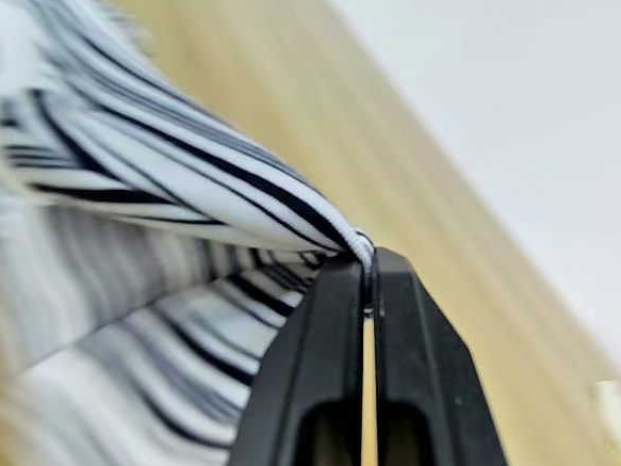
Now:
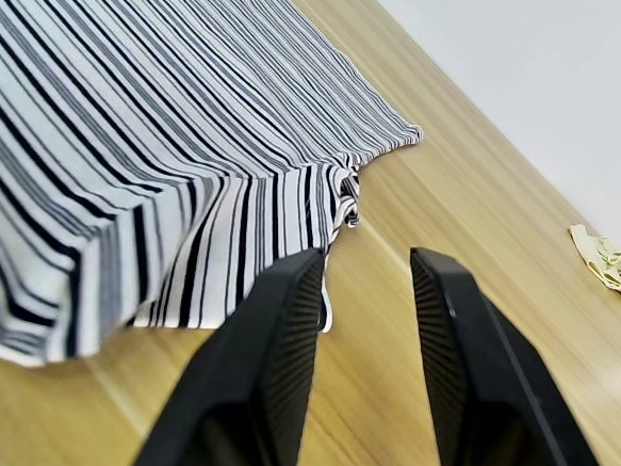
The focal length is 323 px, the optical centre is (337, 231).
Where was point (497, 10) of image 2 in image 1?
[542, 154]
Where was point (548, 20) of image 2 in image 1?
[595, 171]
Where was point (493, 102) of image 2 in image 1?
[533, 239]
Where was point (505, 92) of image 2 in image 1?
[546, 231]
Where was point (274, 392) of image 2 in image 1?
on the gripper
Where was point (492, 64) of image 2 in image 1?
[533, 202]
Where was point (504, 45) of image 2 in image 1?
[547, 187]
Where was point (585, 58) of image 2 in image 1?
out of view
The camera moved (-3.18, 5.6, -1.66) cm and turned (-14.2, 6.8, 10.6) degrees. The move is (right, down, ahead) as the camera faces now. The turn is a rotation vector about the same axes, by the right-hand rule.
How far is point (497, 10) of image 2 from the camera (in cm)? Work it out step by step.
Same point in image 1: (542, 154)
Lens distortion: small
Without the rotation = (542, 154) rotated by (14.2, -6.8, -10.6) degrees = (485, 35)
Parallax in y = 35 - 10 = 25 px
Pixels from centre = 35 - 231 = -196 px
Depth = (focal length · move down - pixels from centre · move ahead) / parallax = (323 · 5.6 - (-196) · (-1.66)) / 25 = (1808.8 - 325.36) / 25 = 1483.44 / 25 = 59.3 cm
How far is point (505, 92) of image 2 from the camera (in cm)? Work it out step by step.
Same point in image 1: (546, 231)
Lens distortion: small
Without the rotation = (546, 231) rotated by (14.2, -6.8, -10.6) degrees = (492, 118)
Parallax in y = 118 - 92 = 26 px
Pixels from centre = 118 - 231 = -113 px
Depth = (focal length · move down - pixels from centre · move ahead) / parallax = (323 · 5.6 - (-113) · (-1.66)) / 26 = (1808.8 - 187.58) / 26 = 1621.22 / 26 = 62.4 cm
